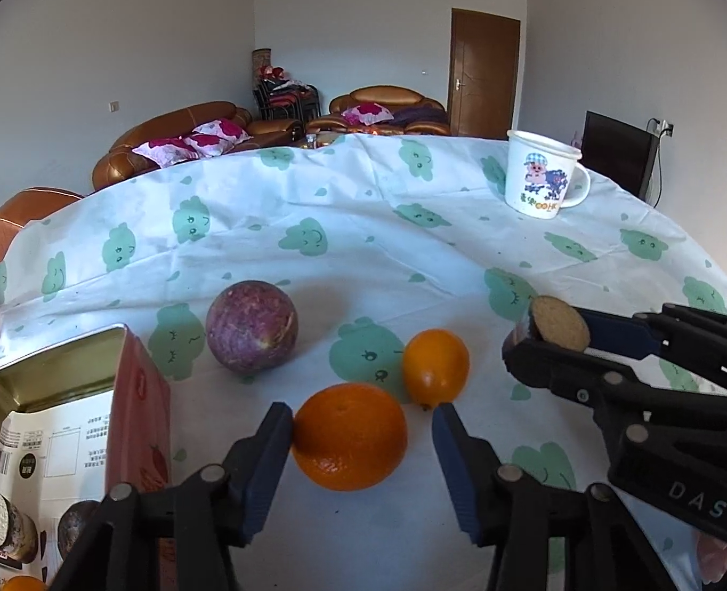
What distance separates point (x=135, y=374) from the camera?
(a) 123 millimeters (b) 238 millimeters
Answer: a
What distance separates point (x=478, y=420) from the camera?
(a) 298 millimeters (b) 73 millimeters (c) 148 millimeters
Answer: c
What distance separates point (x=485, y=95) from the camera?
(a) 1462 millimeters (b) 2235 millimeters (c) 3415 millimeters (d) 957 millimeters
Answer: c
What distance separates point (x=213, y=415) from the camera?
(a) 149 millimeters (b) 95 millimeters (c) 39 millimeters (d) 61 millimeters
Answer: a
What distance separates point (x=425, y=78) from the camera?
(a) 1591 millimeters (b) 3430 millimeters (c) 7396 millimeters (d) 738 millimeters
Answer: b
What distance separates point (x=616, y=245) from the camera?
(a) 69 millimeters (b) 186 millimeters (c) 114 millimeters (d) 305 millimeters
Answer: d
